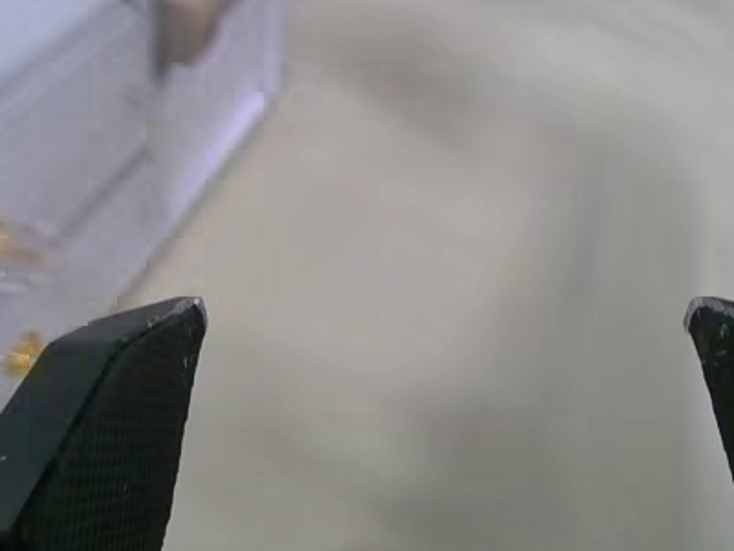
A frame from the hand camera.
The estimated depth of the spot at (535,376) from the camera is 11 in.
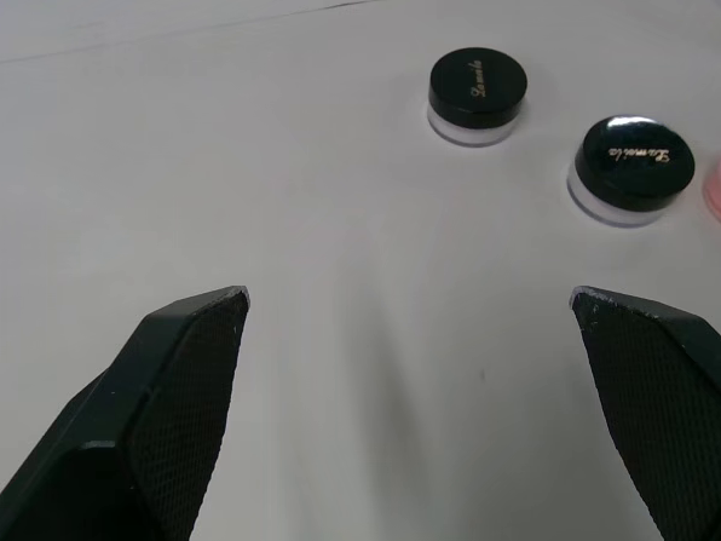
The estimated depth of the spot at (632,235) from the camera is 9 in.
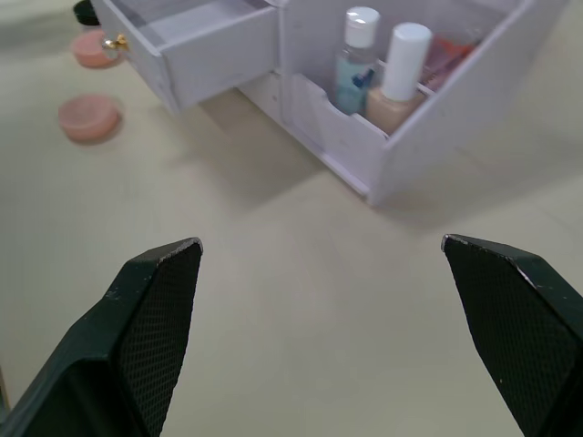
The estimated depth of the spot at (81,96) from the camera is 14 in.
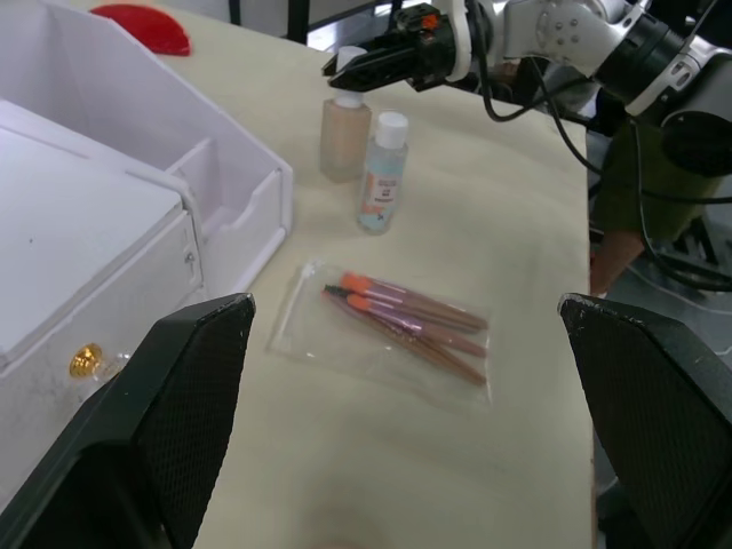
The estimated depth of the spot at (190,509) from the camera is 3 in.
